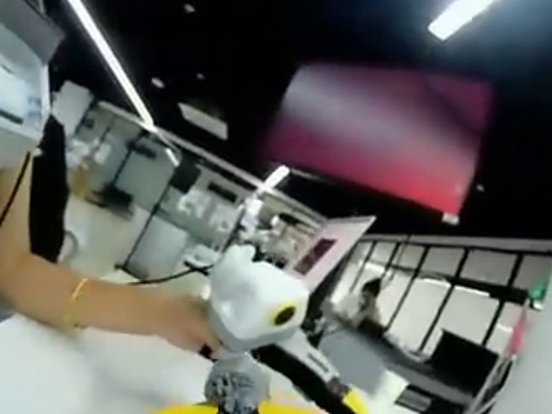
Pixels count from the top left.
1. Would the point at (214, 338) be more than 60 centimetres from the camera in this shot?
no
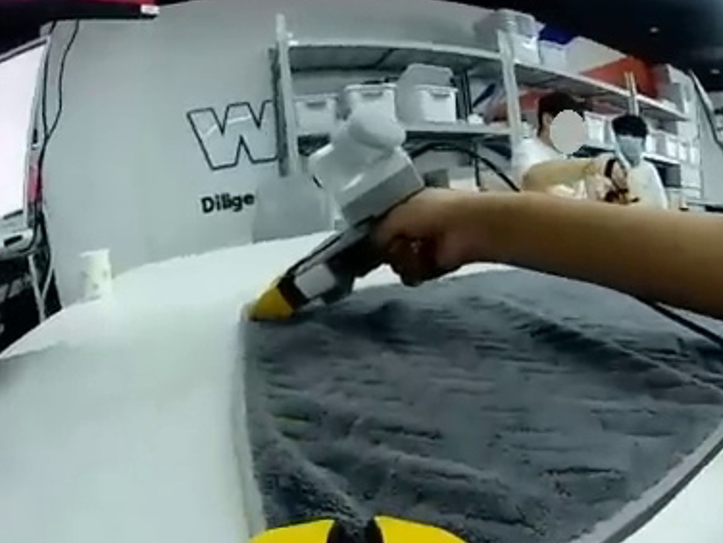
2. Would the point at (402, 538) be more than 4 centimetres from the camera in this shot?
yes
